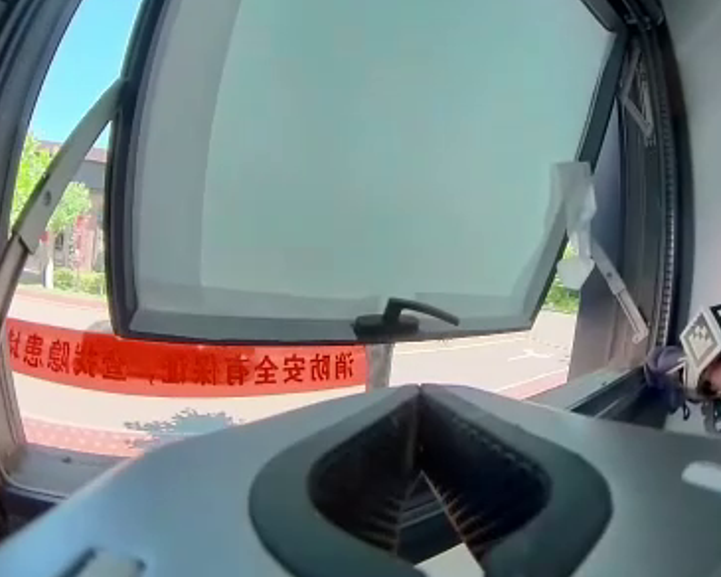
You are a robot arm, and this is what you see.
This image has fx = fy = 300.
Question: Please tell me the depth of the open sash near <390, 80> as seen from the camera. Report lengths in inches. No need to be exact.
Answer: 14 inches

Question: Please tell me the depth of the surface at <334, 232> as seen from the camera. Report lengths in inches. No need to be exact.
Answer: 17 inches

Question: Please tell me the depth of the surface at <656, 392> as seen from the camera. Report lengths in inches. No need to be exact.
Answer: 14 inches

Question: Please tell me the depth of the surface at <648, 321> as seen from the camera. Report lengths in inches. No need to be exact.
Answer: 16 inches

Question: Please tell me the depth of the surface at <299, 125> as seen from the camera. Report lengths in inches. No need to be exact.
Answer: 14 inches

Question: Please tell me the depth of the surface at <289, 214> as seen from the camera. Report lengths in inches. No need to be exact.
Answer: 16 inches

